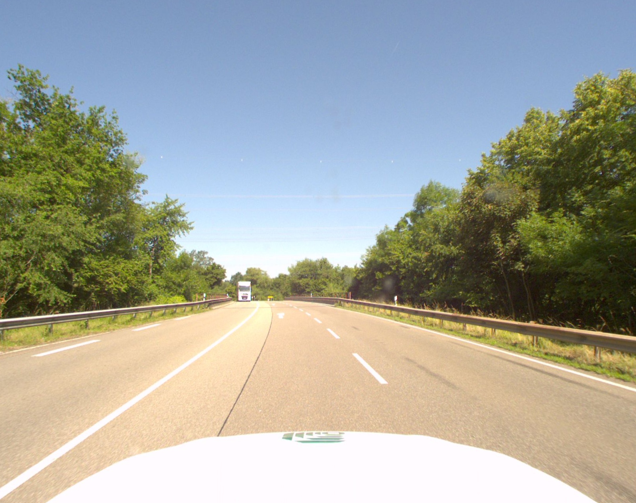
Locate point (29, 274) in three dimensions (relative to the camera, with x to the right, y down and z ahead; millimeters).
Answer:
(-13830, 1089, 18013)

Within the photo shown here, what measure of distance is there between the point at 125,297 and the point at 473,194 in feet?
101

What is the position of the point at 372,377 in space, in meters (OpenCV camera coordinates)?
(0.93, 2.15, 6.51)

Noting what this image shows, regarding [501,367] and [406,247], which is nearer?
[501,367]

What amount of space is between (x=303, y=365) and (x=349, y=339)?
13.5ft

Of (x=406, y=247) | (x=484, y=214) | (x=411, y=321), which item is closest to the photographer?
(x=411, y=321)

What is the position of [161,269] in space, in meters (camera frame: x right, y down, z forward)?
(-17.63, 2.10, 42.65)

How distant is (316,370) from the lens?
703 cm

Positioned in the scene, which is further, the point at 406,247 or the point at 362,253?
the point at 362,253

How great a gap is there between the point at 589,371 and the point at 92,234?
20.6 m

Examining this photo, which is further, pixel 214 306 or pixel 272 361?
pixel 214 306

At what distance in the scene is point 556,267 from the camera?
1435 centimetres

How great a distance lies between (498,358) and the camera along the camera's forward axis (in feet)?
26.8

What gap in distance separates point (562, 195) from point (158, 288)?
122ft

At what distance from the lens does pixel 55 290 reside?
18529 mm

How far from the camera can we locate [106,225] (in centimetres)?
2359

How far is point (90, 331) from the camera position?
13836 mm

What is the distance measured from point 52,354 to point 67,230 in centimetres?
1156

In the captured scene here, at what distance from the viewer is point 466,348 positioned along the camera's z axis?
952cm

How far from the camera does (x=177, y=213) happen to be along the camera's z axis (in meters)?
44.7

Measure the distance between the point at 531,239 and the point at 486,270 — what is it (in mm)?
5389

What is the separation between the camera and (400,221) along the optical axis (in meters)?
44.7

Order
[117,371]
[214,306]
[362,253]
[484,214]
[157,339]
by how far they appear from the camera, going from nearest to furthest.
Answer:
[117,371], [157,339], [484,214], [214,306], [362,253]
